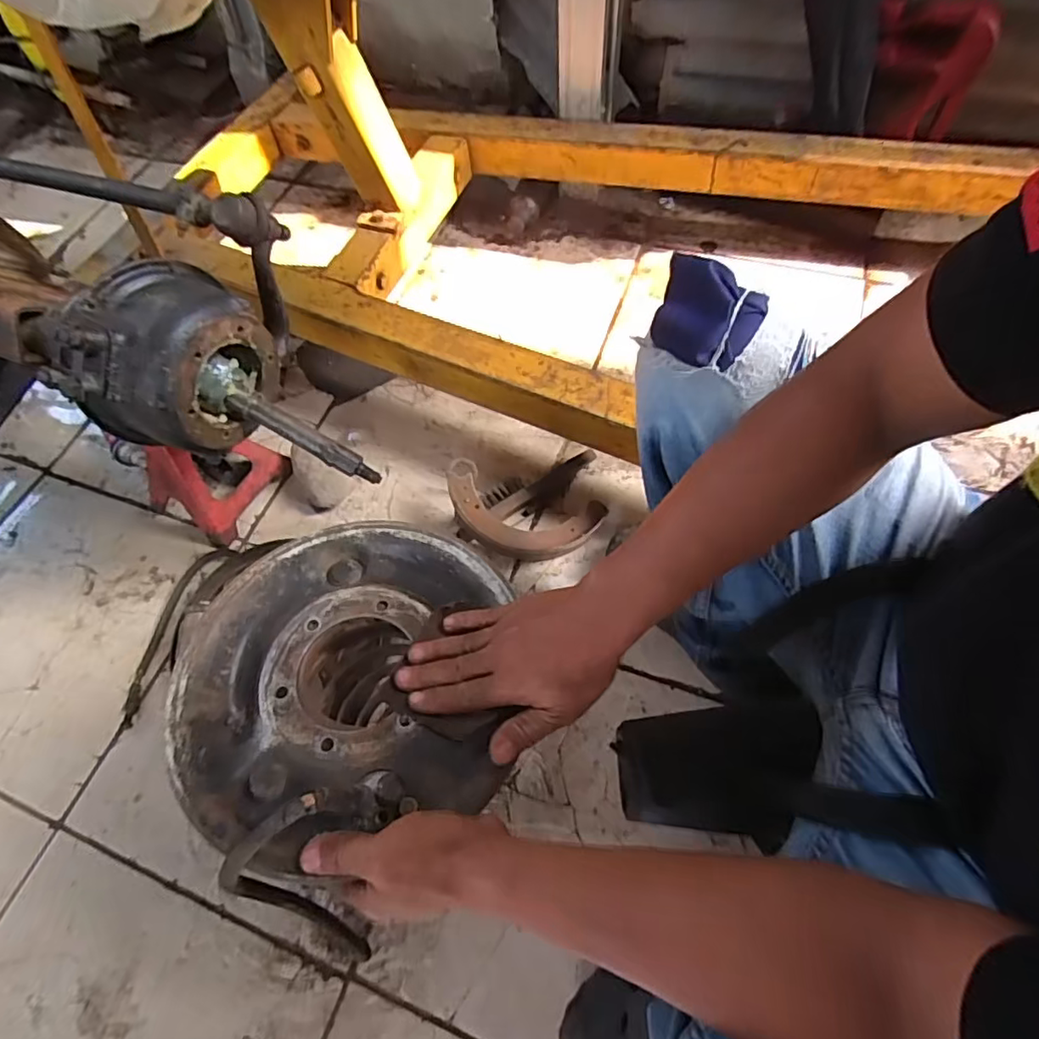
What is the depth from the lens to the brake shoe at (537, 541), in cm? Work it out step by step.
Opposite edges: (447, 468), (606, 517)
Real span parallel to the image plane ≈ 23.8 cm
Apparent span = √((606 - 447)² + (517 - 468)²) = 166 px
Focal length ≈ 570 px
Depth = focal length · real span / apparent span = 570 · 23.8 / 166 = 81.7 cm
